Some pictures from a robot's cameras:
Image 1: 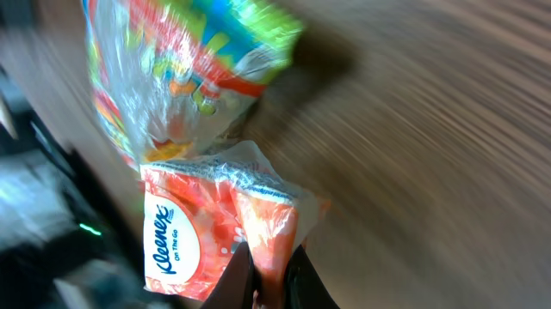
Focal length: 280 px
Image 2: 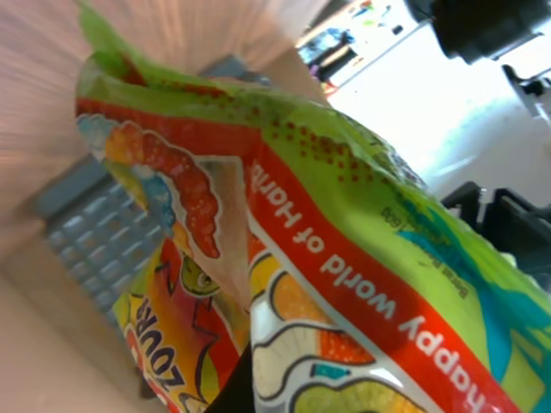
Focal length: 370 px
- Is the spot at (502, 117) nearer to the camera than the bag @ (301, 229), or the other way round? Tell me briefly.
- the bag @ (301, 229)
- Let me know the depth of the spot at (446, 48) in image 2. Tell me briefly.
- That's 31.2 centimetres.
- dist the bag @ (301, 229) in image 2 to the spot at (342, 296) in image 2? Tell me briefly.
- Roughly 1.4 centimetres in a straight line.
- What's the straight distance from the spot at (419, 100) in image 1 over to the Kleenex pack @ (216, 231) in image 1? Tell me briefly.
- Roughly 8.1 centimetres in a straight line.
